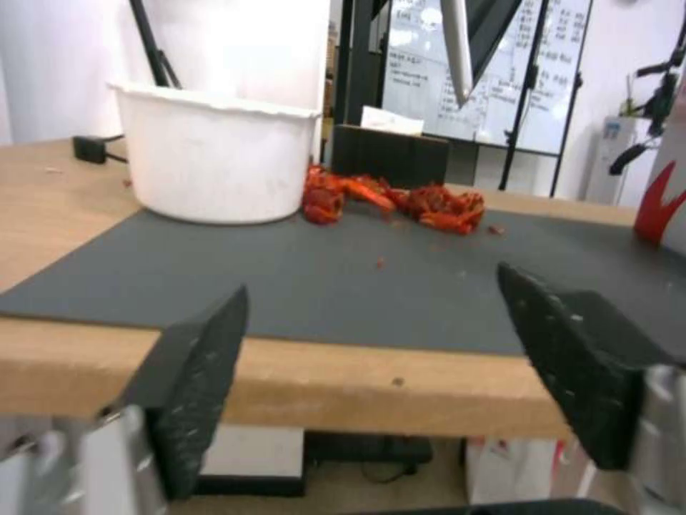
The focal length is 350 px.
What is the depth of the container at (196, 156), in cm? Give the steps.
True span ≈ 17.9 cm
Opposite edges: (127, 145), (305, 174)
Span in pixels = sqrt((305 - 127)^2 + (174 - 145)^2) = 180 px
Distance = focal length * true span / span in pixels = 350 * 17.9 / 180 = 34.8 cm
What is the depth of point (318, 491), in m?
1.064
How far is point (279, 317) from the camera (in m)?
0.220
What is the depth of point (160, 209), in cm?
34.3
